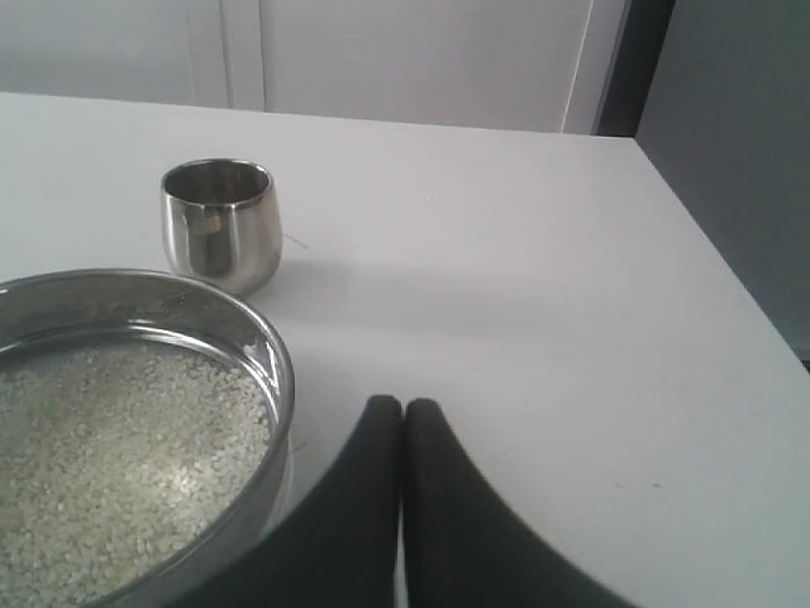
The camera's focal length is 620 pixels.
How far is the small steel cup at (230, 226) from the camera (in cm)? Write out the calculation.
Real size ≈ 7.3 cm
Edges: (163, 229), (280, 224)
Size in the image = √((280 − 163)² + (229 − 224)²) = 117 px
Distance from the camera = focal length × real size / size in the image = 620 × 7.3 / 117 = 38.7 cm
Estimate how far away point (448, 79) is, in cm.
110.6
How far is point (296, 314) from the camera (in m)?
0.42
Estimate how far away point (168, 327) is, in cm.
37.4
